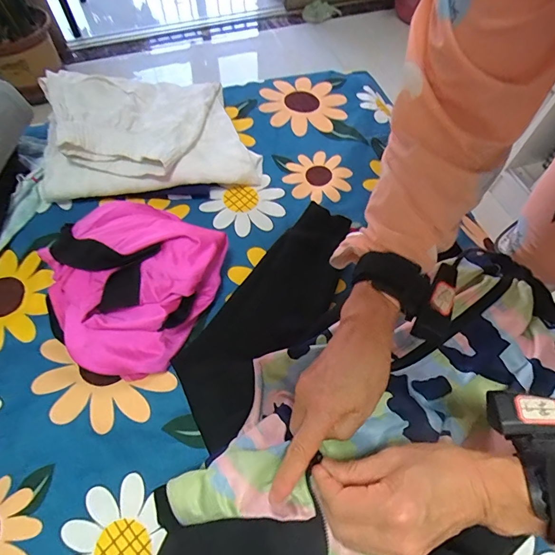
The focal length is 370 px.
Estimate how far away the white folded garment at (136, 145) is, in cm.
57.1
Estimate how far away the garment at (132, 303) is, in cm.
45.1
